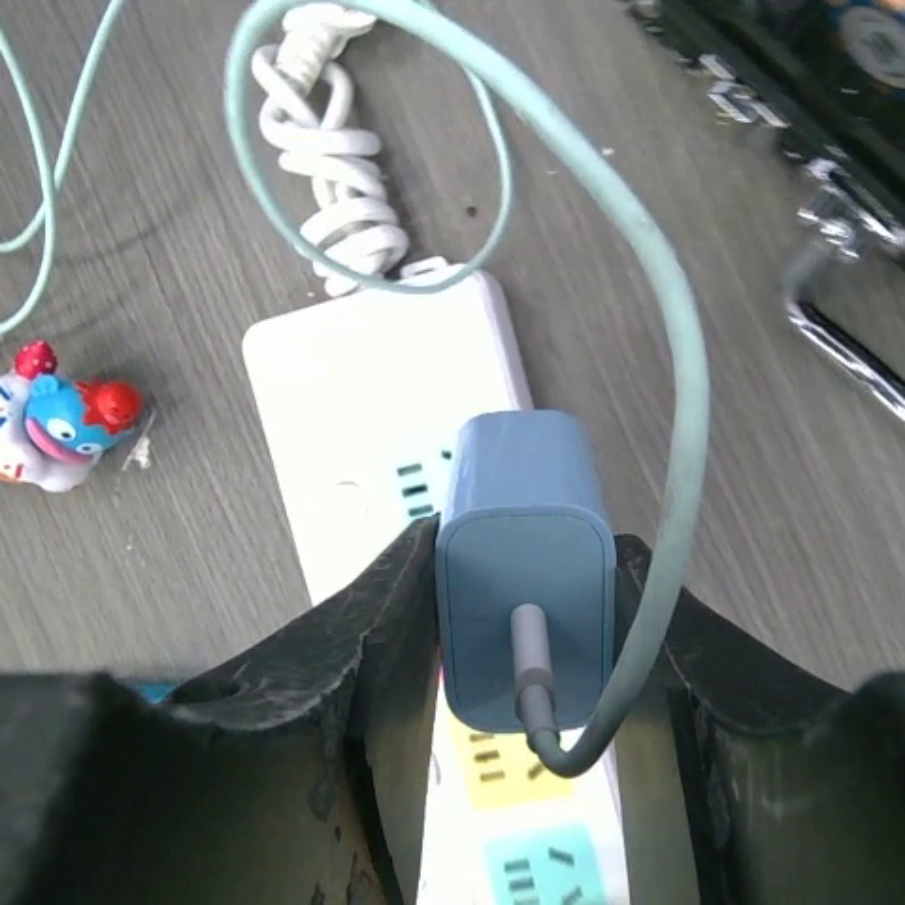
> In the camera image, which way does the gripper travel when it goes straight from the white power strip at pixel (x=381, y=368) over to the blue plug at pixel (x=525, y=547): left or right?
right
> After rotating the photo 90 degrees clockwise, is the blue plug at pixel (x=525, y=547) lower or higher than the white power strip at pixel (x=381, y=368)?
lower
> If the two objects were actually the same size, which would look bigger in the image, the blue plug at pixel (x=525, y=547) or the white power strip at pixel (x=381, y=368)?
the blue plug
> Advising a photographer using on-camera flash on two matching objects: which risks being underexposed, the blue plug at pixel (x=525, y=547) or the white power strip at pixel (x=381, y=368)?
the white power strip
